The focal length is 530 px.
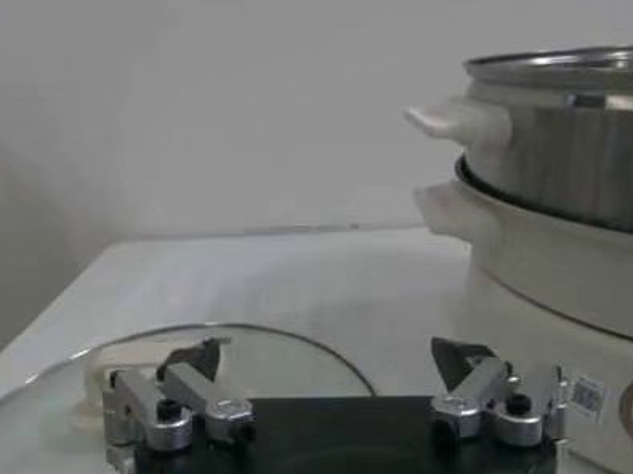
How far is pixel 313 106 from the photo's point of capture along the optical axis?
0.645 meters

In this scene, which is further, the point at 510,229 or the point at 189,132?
the point at 189,132

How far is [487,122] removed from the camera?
0.949 ft

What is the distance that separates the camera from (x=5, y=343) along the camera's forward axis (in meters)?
0.757

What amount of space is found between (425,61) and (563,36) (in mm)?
162

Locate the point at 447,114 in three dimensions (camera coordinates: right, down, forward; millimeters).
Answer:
(76, -71, 306)

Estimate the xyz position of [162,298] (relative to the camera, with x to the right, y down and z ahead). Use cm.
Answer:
(-15.9, 6.4, 54.0)

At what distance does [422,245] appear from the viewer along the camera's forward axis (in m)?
0.640

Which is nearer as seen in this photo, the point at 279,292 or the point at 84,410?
the point at 84,410

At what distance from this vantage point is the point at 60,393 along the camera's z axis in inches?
15.59

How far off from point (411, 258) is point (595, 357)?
33.5 cm

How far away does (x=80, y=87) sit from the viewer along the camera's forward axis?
0.634m

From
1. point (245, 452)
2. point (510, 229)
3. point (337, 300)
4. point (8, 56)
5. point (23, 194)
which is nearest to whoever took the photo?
point (245, 452)

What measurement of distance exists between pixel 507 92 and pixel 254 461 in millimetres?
231

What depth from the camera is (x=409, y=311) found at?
49.6 cm

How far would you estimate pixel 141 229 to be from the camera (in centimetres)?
70.0

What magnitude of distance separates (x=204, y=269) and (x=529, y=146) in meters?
0.413

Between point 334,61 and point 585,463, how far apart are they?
483 mm

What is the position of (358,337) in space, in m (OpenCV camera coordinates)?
(0.035, 0.086, 0.457)

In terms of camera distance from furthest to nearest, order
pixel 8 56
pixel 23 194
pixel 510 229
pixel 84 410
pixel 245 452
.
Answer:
pixel 23 194, pixel 8 56, pixel 84 410, pixel 510 229, pixel 245 452

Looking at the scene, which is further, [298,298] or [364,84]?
[364,84]

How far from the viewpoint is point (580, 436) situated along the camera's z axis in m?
0.294

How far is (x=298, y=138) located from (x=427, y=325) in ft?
0.988
